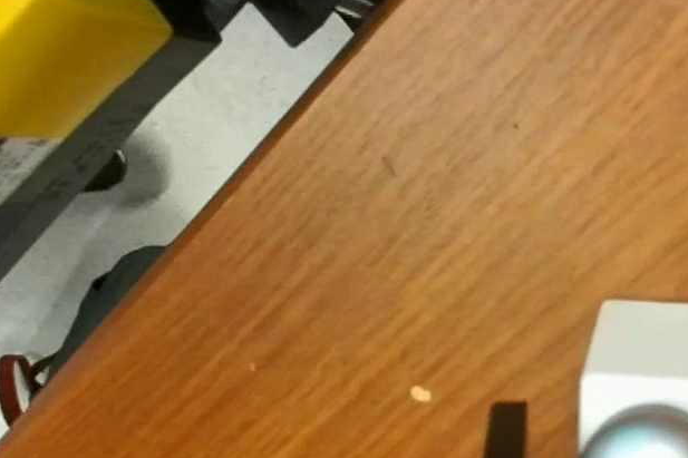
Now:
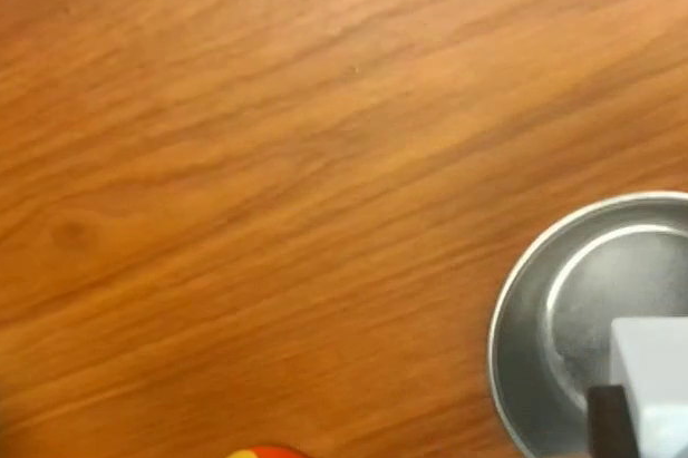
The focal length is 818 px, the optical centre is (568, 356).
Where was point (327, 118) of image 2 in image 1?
out of view
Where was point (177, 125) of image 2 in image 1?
out of view
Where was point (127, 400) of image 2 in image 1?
out of view
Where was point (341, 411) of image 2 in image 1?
out of view
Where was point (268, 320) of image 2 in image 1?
out of view
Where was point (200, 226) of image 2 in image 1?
out of view
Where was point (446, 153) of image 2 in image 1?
out of view
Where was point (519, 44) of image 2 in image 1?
out of view
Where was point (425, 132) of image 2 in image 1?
out of view
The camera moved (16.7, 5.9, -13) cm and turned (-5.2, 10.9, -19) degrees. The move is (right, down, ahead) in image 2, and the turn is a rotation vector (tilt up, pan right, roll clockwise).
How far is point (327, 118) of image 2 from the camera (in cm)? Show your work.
In image 1: out of view, so can't triangulate
Depth by eye ≈ 32.3 cm
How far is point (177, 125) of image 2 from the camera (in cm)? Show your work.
In image 1: out of view, so can't triangulate
Depth by eye ≈ 32.9 cm
